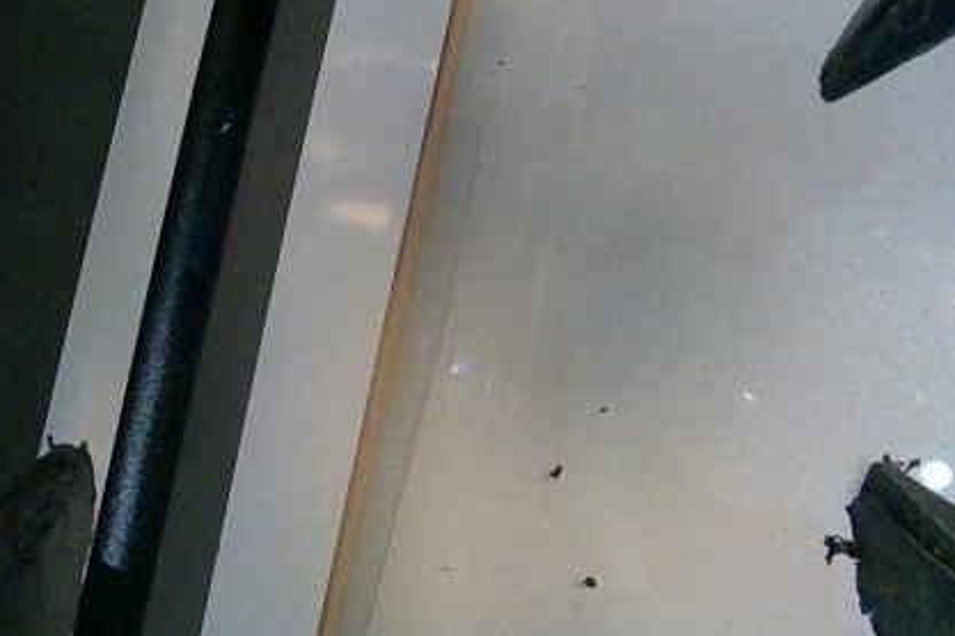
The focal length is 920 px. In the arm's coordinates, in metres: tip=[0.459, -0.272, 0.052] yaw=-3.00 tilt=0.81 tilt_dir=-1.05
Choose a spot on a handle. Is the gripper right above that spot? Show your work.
Handle: pixel (191, 248)
Spot straight below the gripper: (611, 501)
Error right in the picture ≈ -0.018 m
Error up in the picture ≈ 0.023 m
Picture right, in the arm's axes = (cos(yaw), sin(yaw)) = (cos(-3.00), sin(-3.00)) = (-0.990, -0.141)
Picture up, in the arm's axes = (-sin(yaw), cos(yaw)) = (0.141, -0.990)
Move = error right * picture right + error up * picture up = -0.018 * (-0.990, -0.141) + 0.023 * (0.141, -0.990) = (0.021, -0.020) m
Goal = tip + move = (0.459, -0.272) + (0.021, -0.020) = (0.480, -0.292) m
Length of the move = sqrt(0.021^2 + (-0.020)^2) = 0.029 m
Lined up (within 0.02 m)? 0.029 >= 0.02, so no
